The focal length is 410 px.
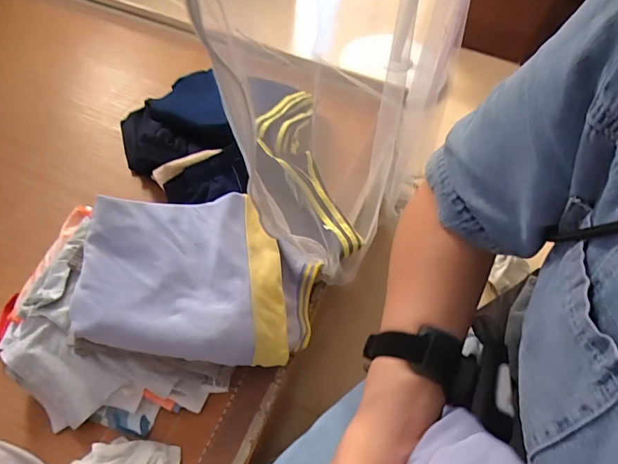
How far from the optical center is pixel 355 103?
0.917m

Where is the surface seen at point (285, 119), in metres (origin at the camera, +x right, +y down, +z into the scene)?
(-0.043, -0.204, 0.735)

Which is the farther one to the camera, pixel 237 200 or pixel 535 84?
pixel 237 200

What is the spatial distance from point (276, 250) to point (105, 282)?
0.225 metres

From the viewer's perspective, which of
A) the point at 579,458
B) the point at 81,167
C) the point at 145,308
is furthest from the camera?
the point at 81,167

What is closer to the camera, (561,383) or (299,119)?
(561,383)

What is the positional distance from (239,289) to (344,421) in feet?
0.713

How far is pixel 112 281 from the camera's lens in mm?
507

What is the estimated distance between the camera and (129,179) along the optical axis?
76.2 cm

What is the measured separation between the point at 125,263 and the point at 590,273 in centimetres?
49.4

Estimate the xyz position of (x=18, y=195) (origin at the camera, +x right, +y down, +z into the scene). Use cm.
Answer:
(-53.1, -6.7, 72.8)

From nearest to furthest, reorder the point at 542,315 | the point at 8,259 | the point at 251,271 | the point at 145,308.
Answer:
1. the point at 542,315
2. the point at 145,308
3. the point at 251,271
4. the point at 8,259

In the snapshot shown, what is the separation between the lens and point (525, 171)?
0.802 ft

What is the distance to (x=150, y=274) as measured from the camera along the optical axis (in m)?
0.520

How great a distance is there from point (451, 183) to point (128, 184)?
0.638m

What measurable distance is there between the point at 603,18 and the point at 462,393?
0.242 metres

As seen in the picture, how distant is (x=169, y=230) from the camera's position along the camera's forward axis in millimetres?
549

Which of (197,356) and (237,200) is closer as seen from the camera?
(197,356)

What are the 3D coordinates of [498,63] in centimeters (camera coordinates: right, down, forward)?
(72.0, -64.4, 156.3)

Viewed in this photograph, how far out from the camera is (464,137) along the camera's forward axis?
30.1 cm

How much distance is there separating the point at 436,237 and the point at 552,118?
126 millimetres

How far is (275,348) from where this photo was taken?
53.5 centimetres

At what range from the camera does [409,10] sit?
1.276 meters
